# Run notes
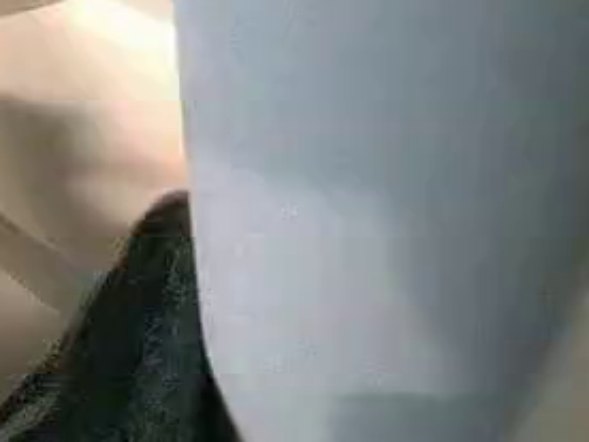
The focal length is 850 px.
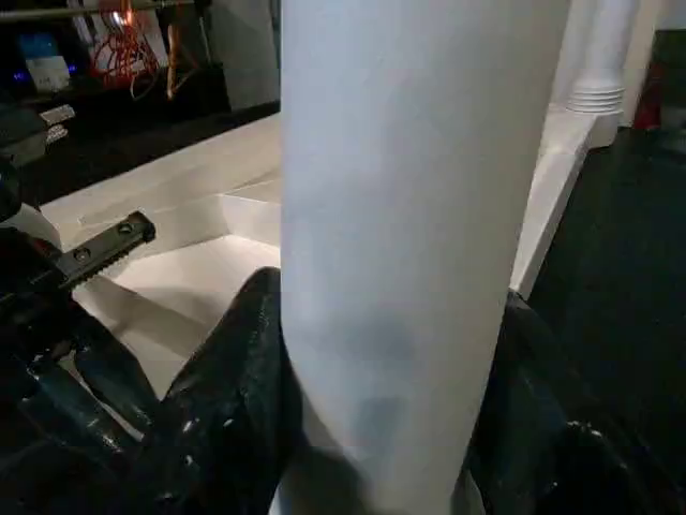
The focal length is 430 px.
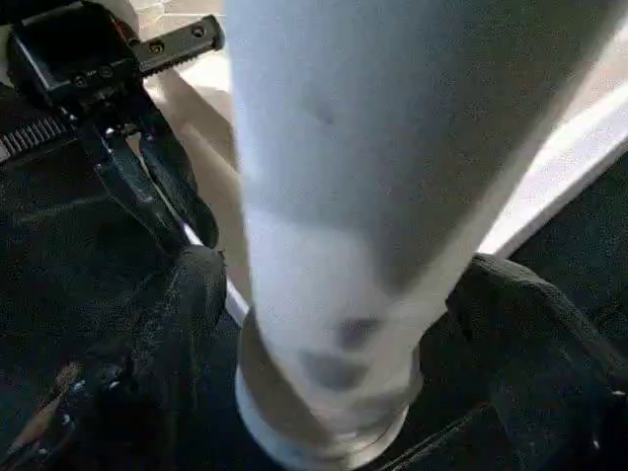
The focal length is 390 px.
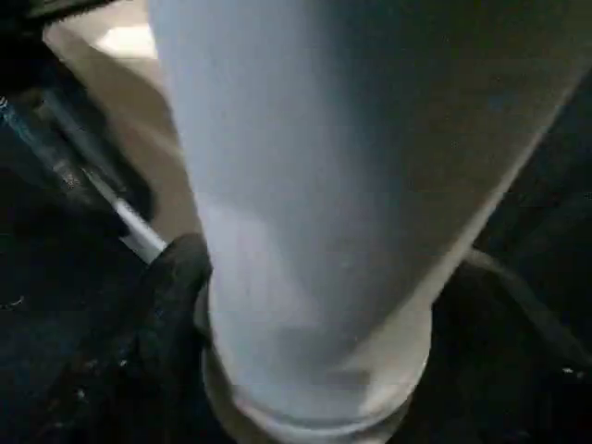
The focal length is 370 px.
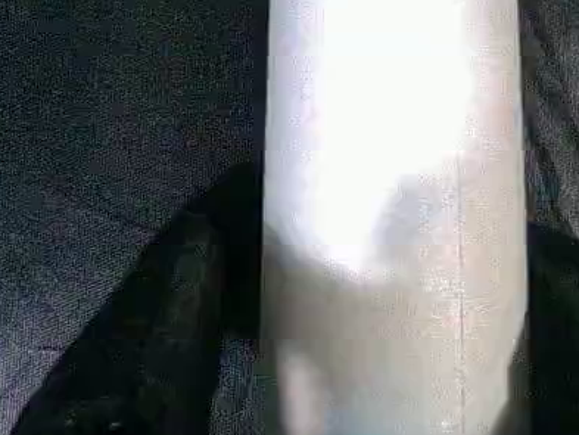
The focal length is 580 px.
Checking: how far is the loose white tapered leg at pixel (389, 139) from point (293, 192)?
1.6 centimeters.

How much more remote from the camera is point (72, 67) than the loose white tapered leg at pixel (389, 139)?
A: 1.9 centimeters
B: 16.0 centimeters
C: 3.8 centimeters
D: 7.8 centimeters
C

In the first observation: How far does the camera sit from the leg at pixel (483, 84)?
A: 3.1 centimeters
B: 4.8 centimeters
B

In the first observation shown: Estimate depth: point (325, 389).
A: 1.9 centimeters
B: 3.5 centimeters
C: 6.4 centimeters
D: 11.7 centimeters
C

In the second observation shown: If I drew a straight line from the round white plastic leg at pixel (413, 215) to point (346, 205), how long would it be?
1.0 centimeters.

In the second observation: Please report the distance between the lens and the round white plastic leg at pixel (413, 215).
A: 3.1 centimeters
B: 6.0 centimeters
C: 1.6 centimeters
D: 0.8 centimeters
B

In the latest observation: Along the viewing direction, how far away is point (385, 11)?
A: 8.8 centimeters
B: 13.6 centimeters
A

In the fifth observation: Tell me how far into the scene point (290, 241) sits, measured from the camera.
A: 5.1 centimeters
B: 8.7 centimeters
B

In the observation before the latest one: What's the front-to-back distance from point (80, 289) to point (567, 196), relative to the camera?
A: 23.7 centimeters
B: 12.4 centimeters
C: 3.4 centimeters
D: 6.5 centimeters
C

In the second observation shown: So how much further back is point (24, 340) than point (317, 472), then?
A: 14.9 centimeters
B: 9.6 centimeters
B

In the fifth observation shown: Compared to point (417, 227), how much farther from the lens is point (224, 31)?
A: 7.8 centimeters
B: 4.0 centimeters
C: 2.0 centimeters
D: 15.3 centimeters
B

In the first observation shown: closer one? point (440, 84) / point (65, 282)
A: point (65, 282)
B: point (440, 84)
B

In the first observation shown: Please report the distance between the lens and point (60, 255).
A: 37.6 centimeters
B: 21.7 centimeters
B

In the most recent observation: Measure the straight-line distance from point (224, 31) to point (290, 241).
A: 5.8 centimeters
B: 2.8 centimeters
A

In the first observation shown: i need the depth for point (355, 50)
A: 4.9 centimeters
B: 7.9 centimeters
A

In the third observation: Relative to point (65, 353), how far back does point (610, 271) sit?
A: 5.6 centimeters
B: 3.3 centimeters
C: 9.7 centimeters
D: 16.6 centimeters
B

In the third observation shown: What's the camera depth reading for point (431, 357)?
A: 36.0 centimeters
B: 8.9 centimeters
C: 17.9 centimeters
C

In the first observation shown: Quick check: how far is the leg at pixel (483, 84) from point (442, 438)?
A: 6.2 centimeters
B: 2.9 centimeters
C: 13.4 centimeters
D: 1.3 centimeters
B

